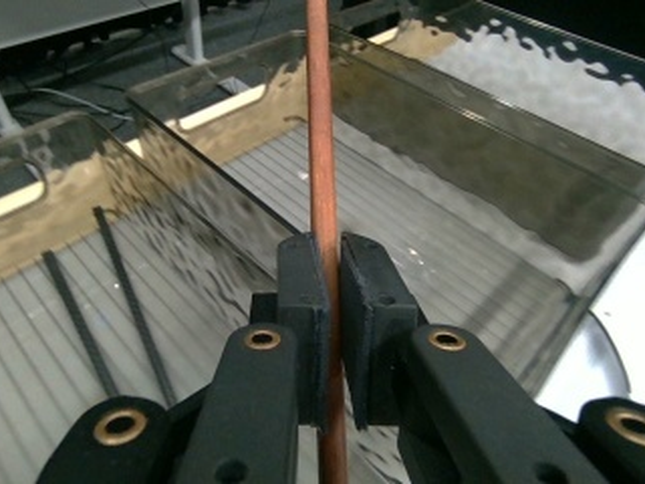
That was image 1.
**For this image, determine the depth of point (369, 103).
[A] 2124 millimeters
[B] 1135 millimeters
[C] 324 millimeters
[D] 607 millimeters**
[C] 324 millimeters

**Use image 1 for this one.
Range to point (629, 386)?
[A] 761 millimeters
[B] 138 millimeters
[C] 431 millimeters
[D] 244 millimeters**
[D] 244 millimeters

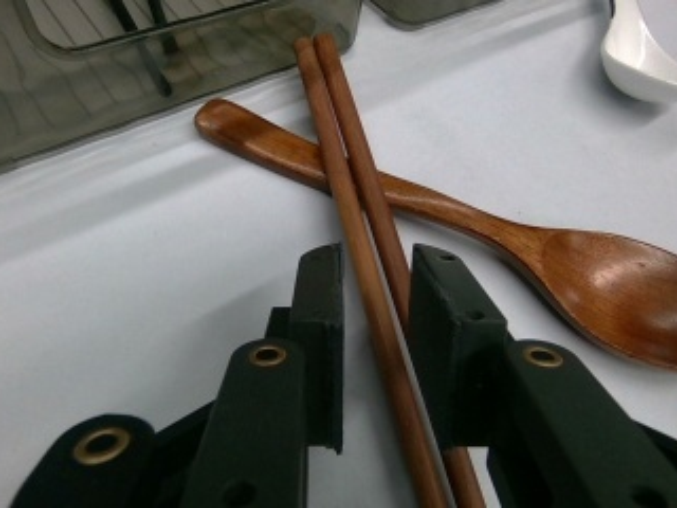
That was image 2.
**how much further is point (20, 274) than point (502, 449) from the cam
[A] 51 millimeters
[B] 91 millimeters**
[A] 51 millimeters

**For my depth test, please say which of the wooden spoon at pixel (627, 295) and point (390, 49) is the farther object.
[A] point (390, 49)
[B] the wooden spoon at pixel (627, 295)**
[A] point (390, 49)

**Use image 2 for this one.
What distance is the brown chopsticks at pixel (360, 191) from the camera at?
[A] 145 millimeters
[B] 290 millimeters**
[A] 145 millimeters

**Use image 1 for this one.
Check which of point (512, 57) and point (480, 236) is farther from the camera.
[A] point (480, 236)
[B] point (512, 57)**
[B] point (512, 57)

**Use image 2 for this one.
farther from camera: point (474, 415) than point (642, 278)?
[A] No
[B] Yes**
[A] No

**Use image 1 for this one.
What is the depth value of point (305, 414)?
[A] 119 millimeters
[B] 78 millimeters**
[B] 78 millimeters

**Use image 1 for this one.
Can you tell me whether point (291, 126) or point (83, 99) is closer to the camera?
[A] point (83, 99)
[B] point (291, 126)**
[B] point (291, 126)

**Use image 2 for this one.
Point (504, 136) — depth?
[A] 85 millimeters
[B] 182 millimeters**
[B] 182 millimeters

